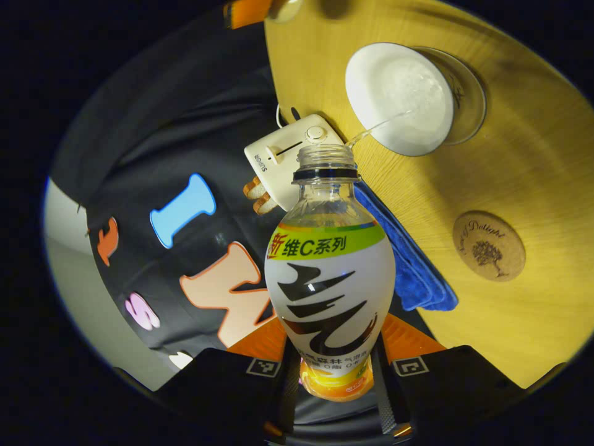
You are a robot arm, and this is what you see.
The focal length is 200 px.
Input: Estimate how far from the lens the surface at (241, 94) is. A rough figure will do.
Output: Roughly 0.66 m from the viewpoint.
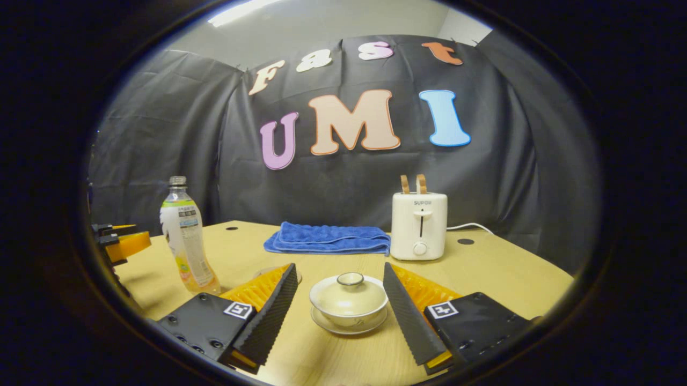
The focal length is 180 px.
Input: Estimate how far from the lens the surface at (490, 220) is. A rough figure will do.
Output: Roughly 0.52 m from the viewpoint.
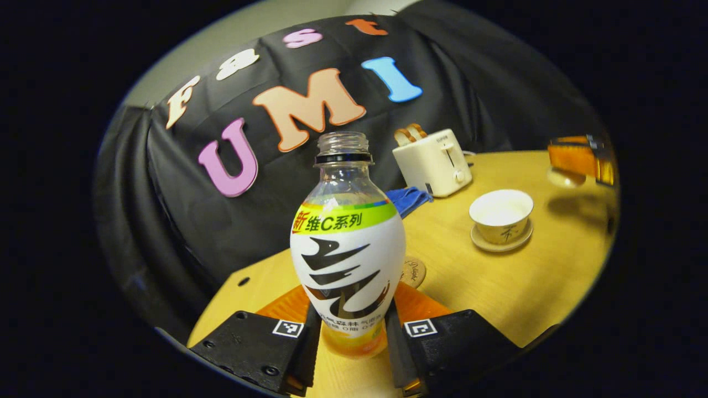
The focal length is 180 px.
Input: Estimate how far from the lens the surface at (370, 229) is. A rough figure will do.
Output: Roughly 0.07 m from the viewpoint.
